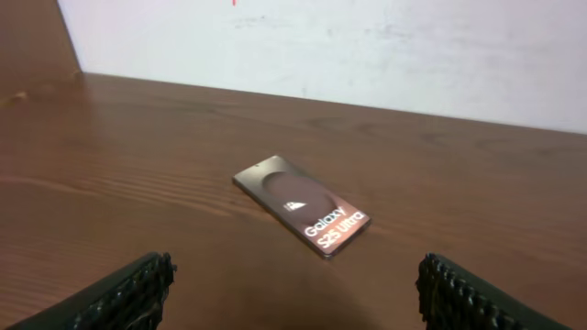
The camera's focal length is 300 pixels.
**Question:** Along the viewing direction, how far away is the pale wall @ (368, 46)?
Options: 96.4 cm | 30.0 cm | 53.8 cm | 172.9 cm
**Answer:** 53.8 cm

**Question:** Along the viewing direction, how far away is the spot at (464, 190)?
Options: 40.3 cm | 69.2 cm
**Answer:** 40.3 cm

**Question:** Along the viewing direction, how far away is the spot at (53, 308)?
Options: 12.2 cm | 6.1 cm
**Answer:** 6.1 cm

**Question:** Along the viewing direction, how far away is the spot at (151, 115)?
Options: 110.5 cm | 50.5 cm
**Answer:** 50.5 cm

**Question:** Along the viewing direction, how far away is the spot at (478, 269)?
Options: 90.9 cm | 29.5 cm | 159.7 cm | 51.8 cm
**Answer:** 29.5 cm

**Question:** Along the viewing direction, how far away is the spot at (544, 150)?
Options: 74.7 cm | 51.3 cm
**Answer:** 51.3 cm

